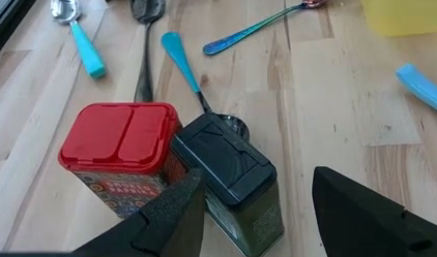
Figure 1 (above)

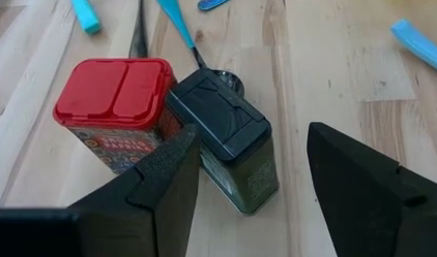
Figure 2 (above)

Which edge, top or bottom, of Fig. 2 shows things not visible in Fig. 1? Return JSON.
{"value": "bottom"}

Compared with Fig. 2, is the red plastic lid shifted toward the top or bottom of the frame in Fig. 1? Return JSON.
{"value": "bottom"}

